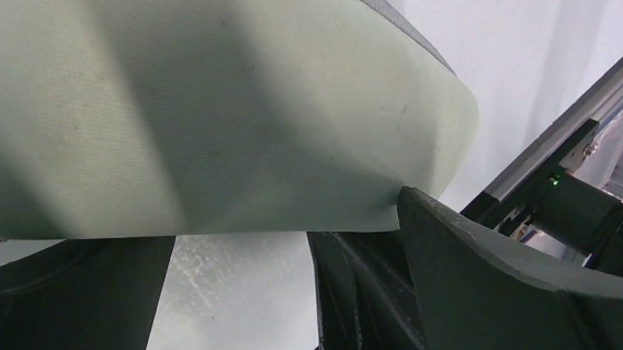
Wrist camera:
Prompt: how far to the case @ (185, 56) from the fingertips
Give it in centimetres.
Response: 7.8 cm

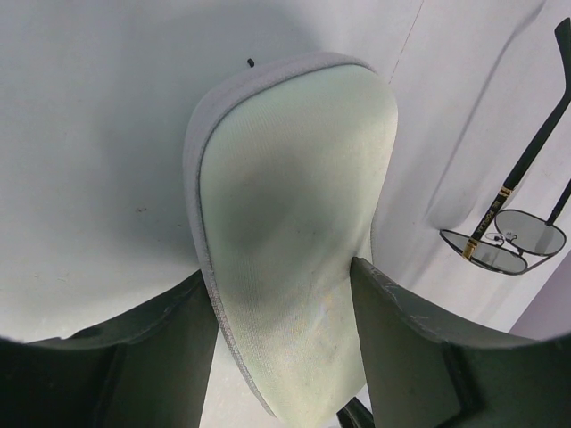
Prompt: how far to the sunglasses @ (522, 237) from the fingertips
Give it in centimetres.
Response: 23.1 cm

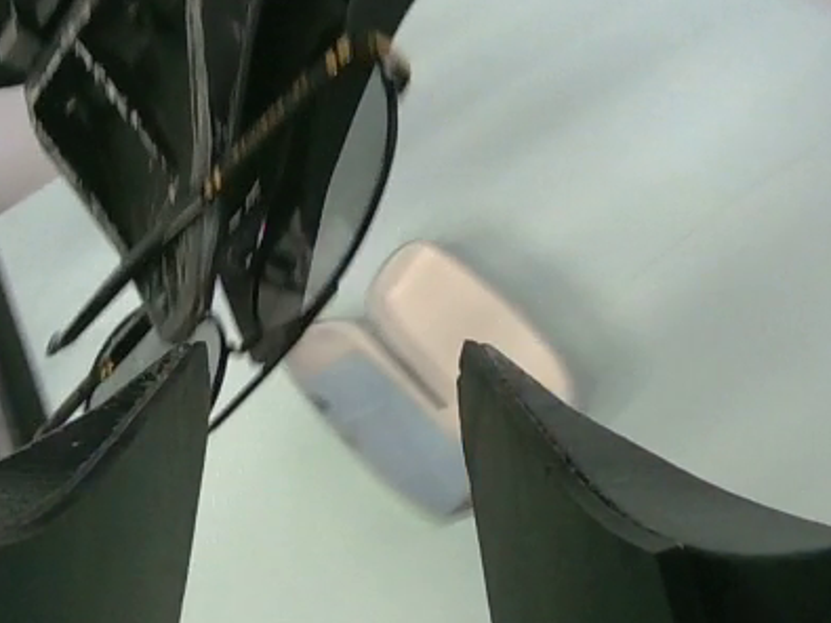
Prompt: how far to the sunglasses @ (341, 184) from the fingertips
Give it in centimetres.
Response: 5.2 cm

